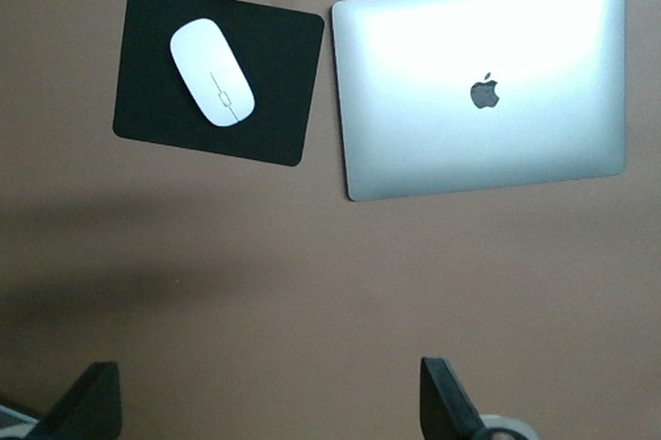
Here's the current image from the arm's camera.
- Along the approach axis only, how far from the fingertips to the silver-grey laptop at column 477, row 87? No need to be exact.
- 0.38 m
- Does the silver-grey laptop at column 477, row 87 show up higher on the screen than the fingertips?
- Yes
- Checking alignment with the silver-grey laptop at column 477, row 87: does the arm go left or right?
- Right
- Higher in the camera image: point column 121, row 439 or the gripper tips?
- The gripper tips
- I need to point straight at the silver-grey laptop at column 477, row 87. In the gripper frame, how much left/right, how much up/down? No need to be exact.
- Right: 0.19 m / up: 0.13 m
